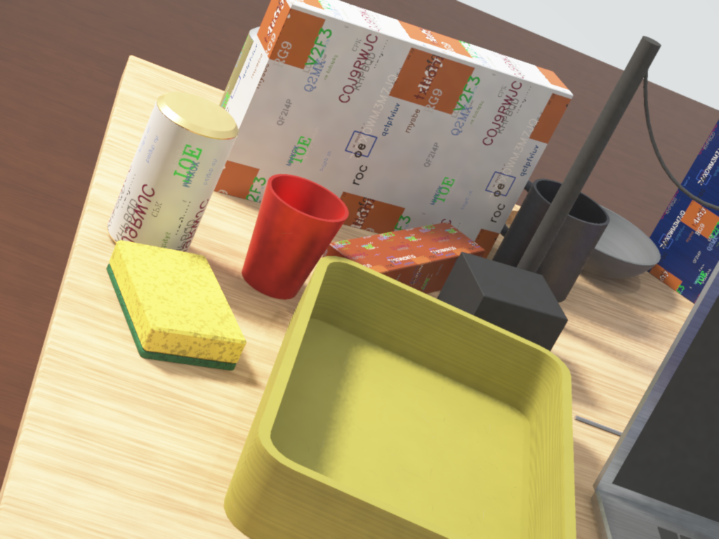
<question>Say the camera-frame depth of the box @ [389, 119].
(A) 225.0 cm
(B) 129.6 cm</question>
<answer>(B)</answer>
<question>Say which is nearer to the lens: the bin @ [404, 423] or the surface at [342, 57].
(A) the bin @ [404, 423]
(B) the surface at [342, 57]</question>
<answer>(A)</answer>
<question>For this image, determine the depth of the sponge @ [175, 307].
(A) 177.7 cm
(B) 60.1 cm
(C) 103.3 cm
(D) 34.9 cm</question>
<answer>(C)</answer>
